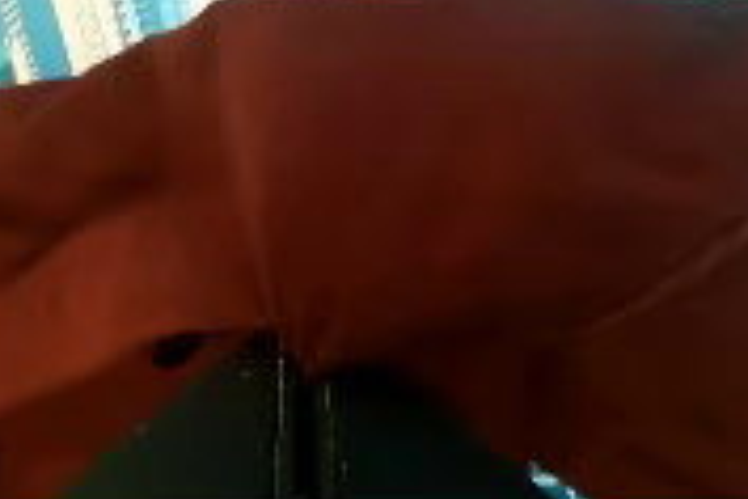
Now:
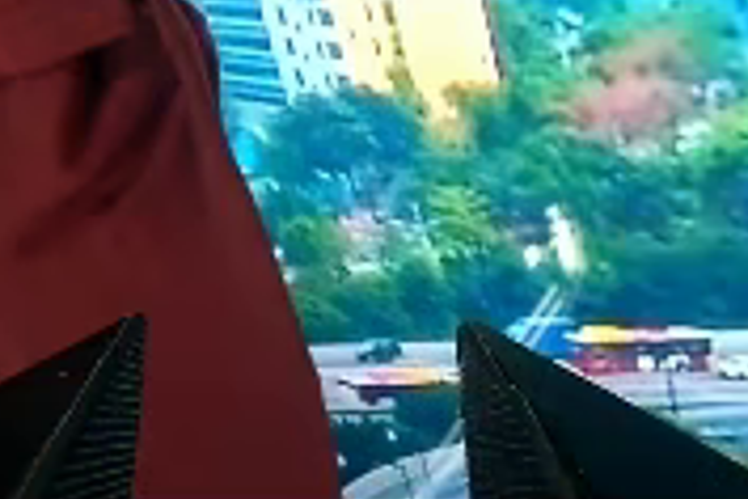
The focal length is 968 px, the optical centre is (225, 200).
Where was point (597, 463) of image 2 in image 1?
on the gripper
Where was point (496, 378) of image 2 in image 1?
on the gripper
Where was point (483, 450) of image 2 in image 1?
on the gripper
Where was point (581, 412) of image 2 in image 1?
on the gripper
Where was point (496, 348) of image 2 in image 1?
on the gripper
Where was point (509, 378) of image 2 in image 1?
on the gripper
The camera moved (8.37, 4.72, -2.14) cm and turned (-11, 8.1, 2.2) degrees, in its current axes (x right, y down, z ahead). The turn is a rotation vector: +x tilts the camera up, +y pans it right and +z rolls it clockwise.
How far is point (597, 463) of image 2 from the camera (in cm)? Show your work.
In image 1: it moves with the camera, so can't triangulate
Depth by eye ≈ 11.0 cm
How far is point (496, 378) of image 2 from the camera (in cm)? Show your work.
In image 1: it moves with the camera, so can't triangulate
Depth by eye ≈ 14.1 cm
